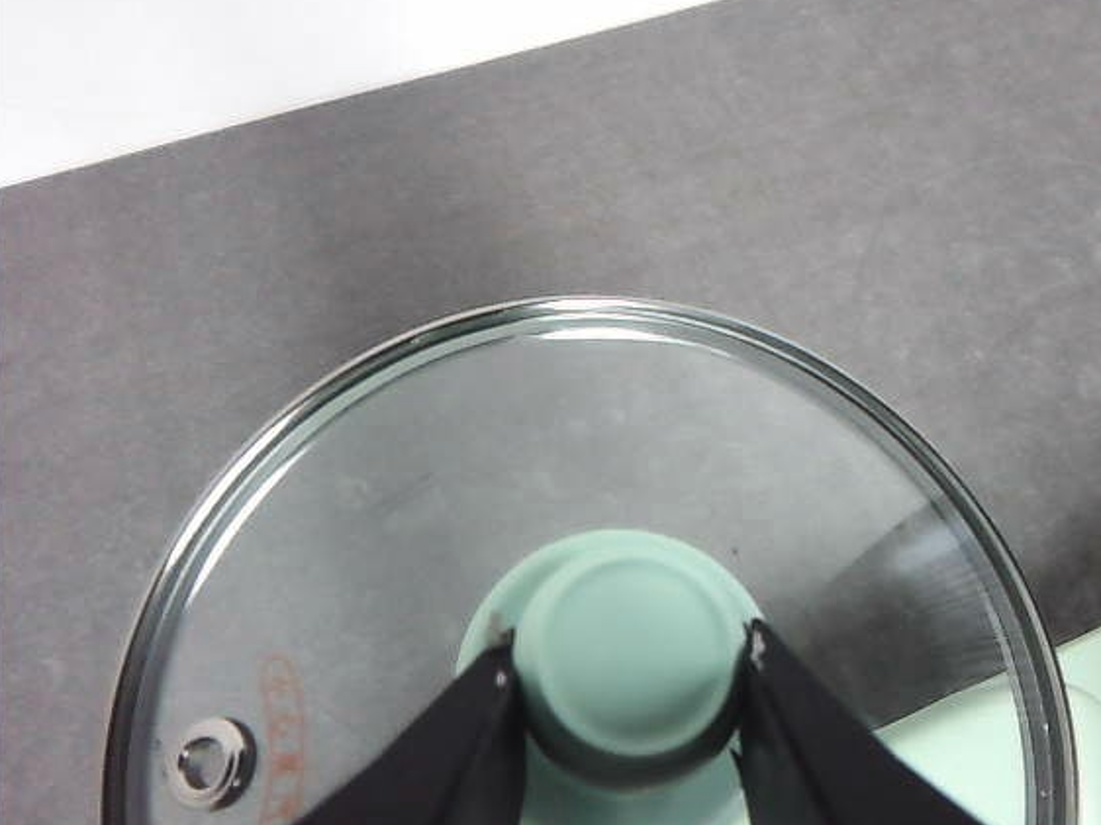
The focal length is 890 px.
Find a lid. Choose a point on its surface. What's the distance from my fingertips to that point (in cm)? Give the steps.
Where the fingertips would meet: at (638, 655), depth ≈ 12.3 cm
Lid: at (588, 475), depth ≈ 17.2 cm
Forward = object depth - fingertip depth = 17.2 - 12.3 = 4.9 cm
Right of the fingertips ≈ -0.9 cm
Down from the fingertips ≈ -2.3 cm
Straight-line distance = √(forward² + right² + down²) = √(4.9² + (-0.9)² + (-2.3)²) = 5.5 cm
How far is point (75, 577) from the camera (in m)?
0.352
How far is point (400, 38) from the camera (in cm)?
44.5
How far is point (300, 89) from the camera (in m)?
0.445
